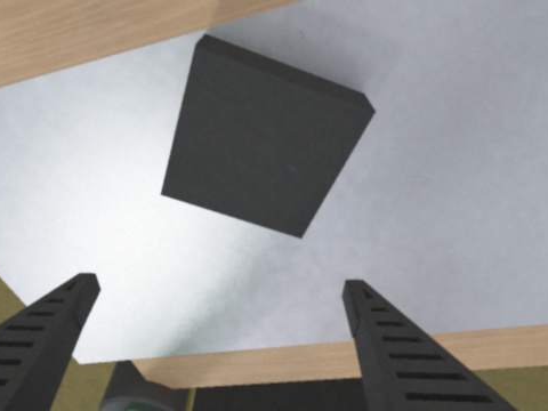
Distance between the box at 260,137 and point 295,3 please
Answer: 6.0 cm
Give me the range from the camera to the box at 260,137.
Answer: 16.5 cm
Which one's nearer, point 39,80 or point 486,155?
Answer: Point 39,80
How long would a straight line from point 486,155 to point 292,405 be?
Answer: 135.6 cm
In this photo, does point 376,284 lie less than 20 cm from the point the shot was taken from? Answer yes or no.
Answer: No
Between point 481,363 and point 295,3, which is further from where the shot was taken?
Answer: Point 481,363
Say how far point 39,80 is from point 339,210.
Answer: 18.4 cm
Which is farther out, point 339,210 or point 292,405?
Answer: Point 292,405
